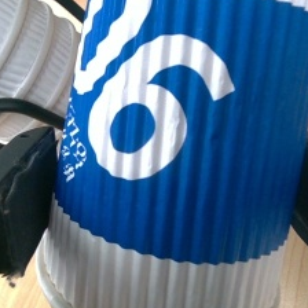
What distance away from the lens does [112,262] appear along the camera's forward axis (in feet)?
0.199

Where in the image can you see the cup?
[180,114]

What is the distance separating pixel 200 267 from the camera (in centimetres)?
6.0

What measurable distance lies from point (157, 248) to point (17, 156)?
0.040m

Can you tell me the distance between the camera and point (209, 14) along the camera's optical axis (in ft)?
0.169

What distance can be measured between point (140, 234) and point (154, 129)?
0.021 meters

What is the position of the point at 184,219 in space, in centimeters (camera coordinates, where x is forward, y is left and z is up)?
(5.8, -0.6, -1.3)

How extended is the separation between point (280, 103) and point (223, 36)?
0.018m

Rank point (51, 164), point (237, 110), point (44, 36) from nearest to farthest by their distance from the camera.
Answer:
point (237, 110)
point (51, 164)
point (44, 36)

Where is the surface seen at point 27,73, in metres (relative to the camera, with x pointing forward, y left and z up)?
(0.133, 0.057, 0.036)

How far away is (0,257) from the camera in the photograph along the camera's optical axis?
6.3cm

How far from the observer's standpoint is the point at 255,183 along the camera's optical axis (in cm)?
6.1

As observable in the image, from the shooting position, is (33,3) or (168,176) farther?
(33,3)

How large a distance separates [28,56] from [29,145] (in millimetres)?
73

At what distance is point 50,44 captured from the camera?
0.139 m

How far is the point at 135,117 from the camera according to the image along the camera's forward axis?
2.22 inches

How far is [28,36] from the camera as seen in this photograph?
13.1 cm

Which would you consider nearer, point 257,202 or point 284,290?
point 257,202
